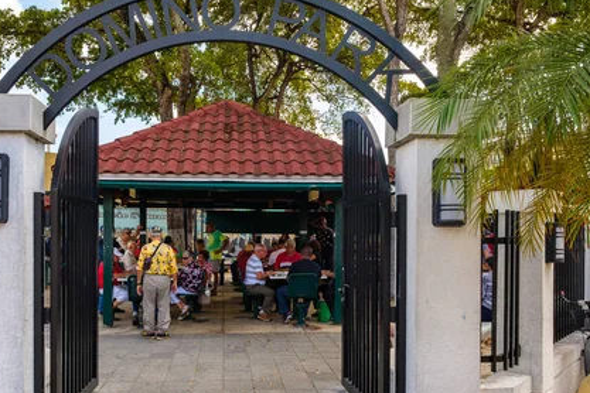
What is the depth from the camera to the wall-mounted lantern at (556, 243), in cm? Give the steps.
Edges: (555, 222), (555, 263)
Real size across the line of sight ~ 34.7 cm
Size in the image = 263 - 222 = 41 px
Focal length ~ 530 px
Distance from the camera = focal length * real size / size in the image = 530 * 34.7 / 41 = 448.6 cm
